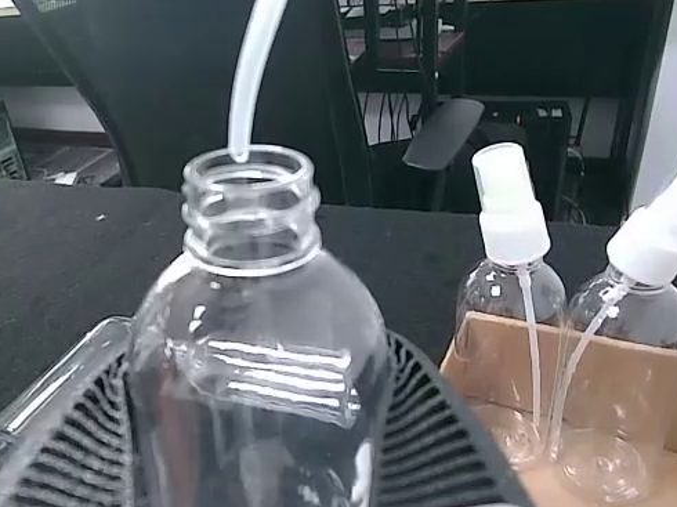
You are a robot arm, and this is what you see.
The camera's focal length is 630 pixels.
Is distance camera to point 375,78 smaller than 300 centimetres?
Yes
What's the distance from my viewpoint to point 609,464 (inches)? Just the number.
10.5
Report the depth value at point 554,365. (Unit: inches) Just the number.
10.4
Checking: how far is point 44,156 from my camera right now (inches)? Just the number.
85.0
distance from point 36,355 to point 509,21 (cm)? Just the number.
173.1
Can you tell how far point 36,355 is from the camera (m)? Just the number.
0.344
